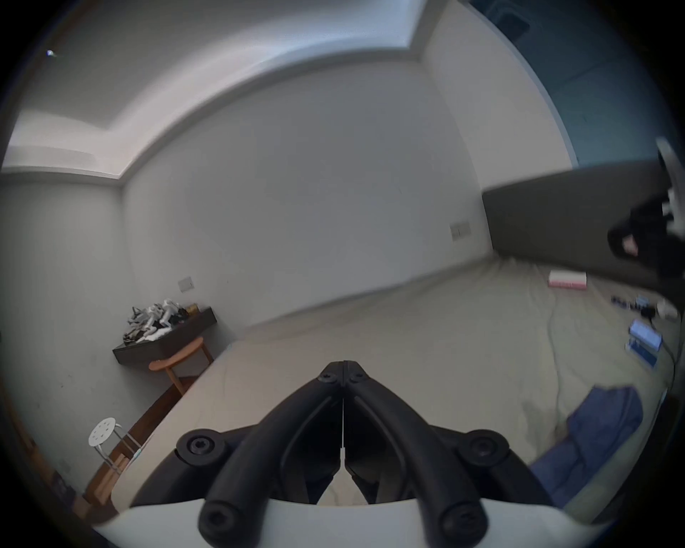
From the viewpoint of this shot, is the spot at pixel <411, 121> under 73 cm away? Return a boolean.
Answer:
False
depth from camera for the spot at pixel <401, 246>
I need it in cm. Number only.
Answer:
133
Judge whether the spot at pixel <315, 417> lies more than 14 cm away from the camera. Return a boolean.
Answer:
False
